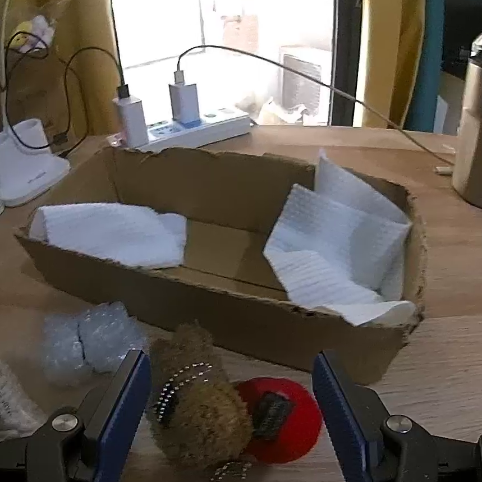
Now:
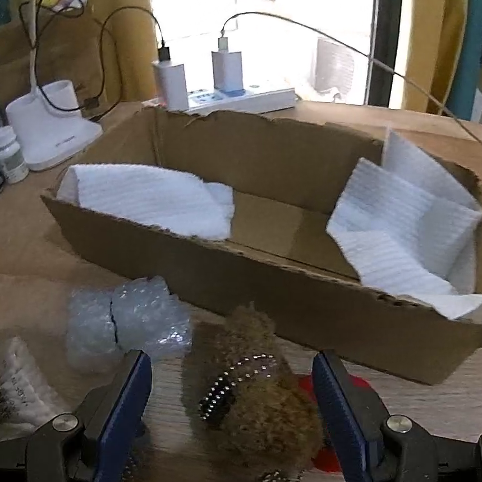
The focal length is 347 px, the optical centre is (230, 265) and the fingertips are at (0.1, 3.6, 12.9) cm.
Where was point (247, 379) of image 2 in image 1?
[187, 383]
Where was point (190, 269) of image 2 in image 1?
[142, 294]
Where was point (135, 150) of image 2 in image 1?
[96, 188]
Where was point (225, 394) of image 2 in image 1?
[171, 397]
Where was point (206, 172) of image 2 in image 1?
[162, 204]
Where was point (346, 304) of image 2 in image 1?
[265, 317]
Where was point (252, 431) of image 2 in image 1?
[191, 426]
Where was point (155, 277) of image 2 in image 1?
[115, 302]
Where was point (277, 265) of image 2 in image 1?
[206, 288]
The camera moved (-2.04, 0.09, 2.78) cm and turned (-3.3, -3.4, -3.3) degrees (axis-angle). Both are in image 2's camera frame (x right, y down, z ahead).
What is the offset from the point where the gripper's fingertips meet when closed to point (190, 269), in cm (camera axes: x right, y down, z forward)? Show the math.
Match in image 1: (142, 294)
Lens distortion: too large to triangulate
Depth by eye ≈ 17.1 cm
Right of the camera = (x − centre x) × depth ÷ focal length = (190 − 230) × 17.1 ÷ 347 = -2.0 cm
Down from the camera = (y − centre y) × depth ÷ focal length = (269 − 265) × 17.1 ÷ 347 = 0.2 cm
Offset = (right, down, depth) − fingertips = (-2.0, 0.2, 17.1) − (0.1, 3.6, 12.9) = (-2.1, -3.4, 4.2) cm
Would the fingertips close on that exact spot? no
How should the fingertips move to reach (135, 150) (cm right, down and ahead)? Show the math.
Match in image 1: (96, 188)
Lens distortion: too large to triangulate
Depth by eye ≈ 26.4 cm
Right of the camera ≈ -7.8 cm
Down from the camera ≈ -9.4 cm
Offset = (right, down, depth) − fingertips = (-7.8, -9.4, 26.4) − (0.1, 3.6, 12.9) = (-7.9, -13.0, 13.5) cm
Would the fingertips close on that exact spot? no
